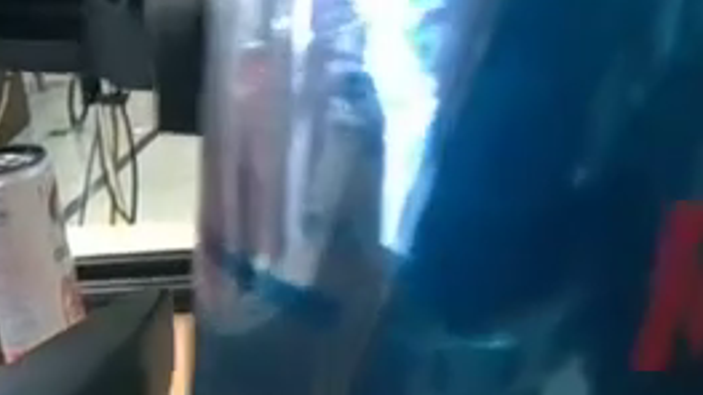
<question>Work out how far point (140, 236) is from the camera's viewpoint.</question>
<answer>~30.1 inches</answer>
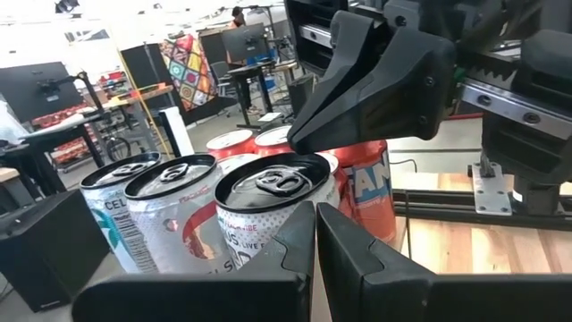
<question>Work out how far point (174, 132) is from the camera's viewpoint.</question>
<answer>~93.8 inches</answer>
